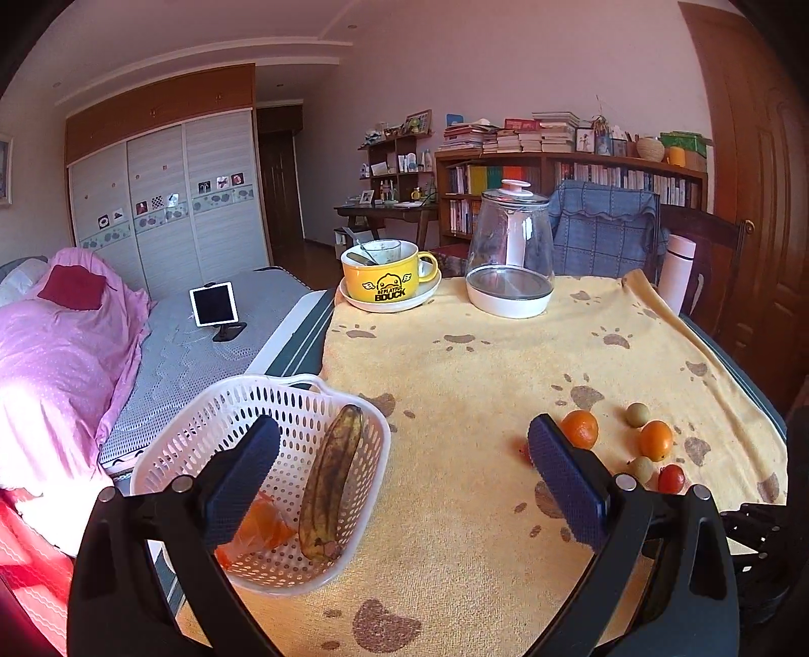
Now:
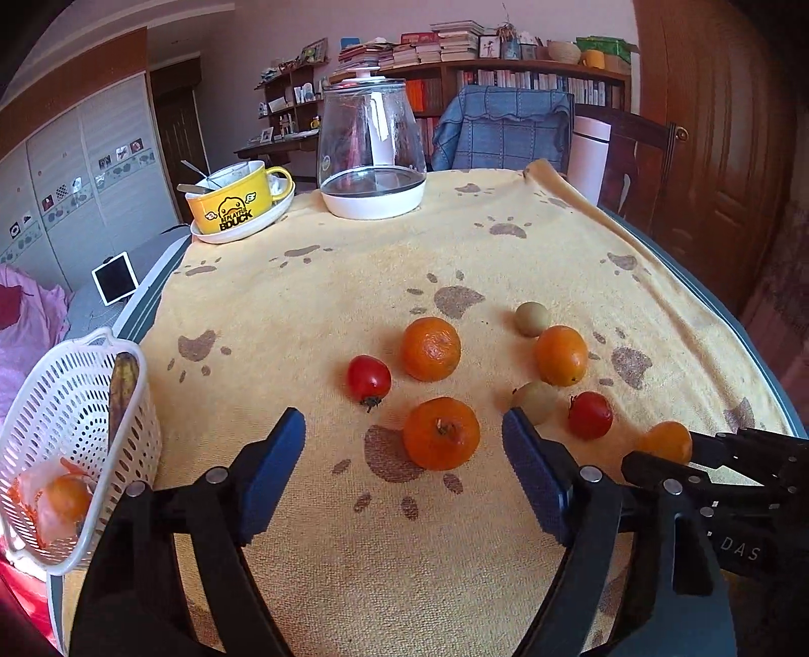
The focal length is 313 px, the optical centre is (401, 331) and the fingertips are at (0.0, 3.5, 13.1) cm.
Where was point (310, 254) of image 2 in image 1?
[470, 343]
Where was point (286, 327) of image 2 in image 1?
[462, 403]
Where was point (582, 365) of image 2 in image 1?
[668, 448]
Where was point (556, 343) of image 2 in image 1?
[654, 433]
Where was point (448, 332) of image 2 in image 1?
[594, 422]
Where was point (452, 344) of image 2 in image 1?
[595, 430]
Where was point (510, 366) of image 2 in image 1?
[622, 446]
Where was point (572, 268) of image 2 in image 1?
[661, 375]
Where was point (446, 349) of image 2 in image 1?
[593, 433]
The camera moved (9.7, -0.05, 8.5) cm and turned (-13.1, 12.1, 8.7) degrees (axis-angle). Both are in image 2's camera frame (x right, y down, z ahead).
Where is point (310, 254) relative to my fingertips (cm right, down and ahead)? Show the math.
Match in image 1: (470, 343)
Lens distortion: too large to triangulate
Depth by eye ≈ 31.7 cm
Right of the camera ≈ -9.7 cm
Down from the camera ≈ -8.2 cm
From the fingertips = (right, down, depth) - fingertips = (-9.7, -8.2, 31.7) - (0.0, 3.5, 13.1) = (-9.7, -11.7, 18.6) cm
Is that point where the fingertips would close? no
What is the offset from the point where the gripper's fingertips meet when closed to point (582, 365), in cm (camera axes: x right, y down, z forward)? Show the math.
Match in image 1: (668, 448)
Lens distortion: too large to triangulate
Depth by eye ≈ 17.6 cm
Right of the camera ≈ 11.6 cm
Down from the camera ≈ 2.2 cm
From the fingertips = (right, down, depth) - fingertips = (11.6, 2.2, 17.6) - (0.0, 3.5, 13.1) = (11.6, -1.3, 4.5) cm
Is that point where the fingertips would close? no
